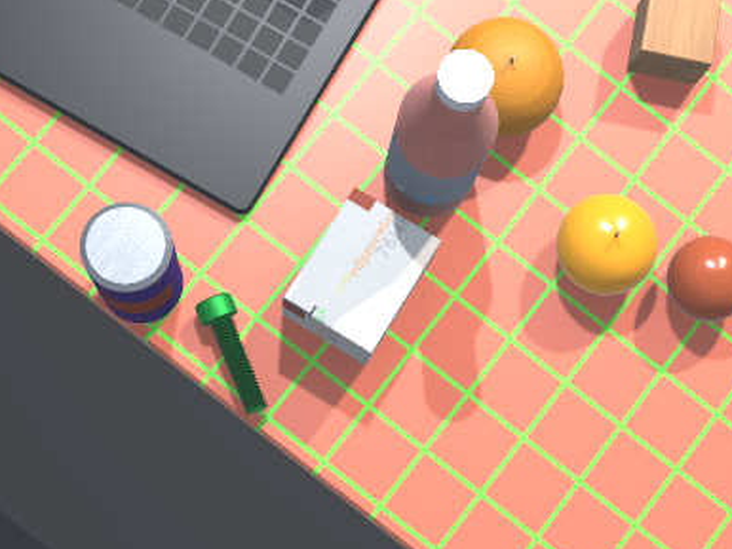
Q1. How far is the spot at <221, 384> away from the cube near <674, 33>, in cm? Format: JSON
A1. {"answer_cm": 37.6}

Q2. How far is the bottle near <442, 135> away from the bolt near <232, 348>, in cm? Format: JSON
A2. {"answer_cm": 21.9}

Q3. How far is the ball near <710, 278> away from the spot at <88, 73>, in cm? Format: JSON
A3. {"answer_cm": 42.6}

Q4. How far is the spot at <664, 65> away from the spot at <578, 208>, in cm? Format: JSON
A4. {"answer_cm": 12.2}

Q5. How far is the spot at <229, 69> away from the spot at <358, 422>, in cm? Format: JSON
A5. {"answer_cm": 24.9}

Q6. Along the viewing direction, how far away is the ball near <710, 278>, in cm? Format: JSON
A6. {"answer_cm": 109.7}

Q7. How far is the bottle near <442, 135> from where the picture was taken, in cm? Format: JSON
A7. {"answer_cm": 98.6}

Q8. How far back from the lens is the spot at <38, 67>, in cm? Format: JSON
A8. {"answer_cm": 114.2}

